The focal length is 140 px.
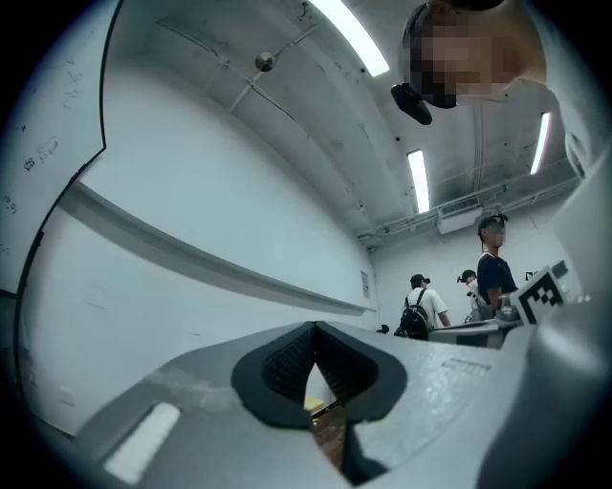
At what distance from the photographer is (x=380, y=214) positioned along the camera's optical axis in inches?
108.43

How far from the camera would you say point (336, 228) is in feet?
7.628

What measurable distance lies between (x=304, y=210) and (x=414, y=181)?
1.538m

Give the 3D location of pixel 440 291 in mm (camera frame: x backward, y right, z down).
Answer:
(-2223, 2604, 884)

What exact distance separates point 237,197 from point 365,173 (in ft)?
6.388

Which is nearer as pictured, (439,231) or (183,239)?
(183,239)

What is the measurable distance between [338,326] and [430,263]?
11.735ft

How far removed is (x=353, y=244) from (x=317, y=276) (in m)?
1.514

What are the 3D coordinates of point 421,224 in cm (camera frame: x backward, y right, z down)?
(-298.2, 271.8, -55.4)

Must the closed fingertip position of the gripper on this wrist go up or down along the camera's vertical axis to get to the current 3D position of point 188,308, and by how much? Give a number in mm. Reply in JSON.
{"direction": "down", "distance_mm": 318}

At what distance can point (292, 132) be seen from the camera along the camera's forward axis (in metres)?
1.477

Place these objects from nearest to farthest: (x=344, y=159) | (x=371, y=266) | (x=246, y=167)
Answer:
(x=246, y=167) → (x=344, y=159) → (x=371, y=266)

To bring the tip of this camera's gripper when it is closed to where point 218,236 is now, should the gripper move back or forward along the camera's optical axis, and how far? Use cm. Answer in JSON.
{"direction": "forward", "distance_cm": 72.7}

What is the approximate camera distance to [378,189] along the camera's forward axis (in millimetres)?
2285

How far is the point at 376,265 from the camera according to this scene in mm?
3366

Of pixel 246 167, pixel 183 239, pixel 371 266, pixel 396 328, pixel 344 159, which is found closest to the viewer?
pixel 183 239

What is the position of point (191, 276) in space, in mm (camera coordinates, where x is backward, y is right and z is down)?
(-755, -745, 184)

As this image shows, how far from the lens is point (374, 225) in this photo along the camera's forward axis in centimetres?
277.0

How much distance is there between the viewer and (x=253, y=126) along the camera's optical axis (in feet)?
4.550

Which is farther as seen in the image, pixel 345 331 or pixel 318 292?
pixel 318 292

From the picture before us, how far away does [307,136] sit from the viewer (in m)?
1.408

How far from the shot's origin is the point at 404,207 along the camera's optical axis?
2466 millimetres

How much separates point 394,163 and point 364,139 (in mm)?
623

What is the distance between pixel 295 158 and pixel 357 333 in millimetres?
2119

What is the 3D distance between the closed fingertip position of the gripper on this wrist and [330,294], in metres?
1.621

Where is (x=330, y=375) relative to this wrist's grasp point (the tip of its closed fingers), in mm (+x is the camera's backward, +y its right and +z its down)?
(29, 7, 37)
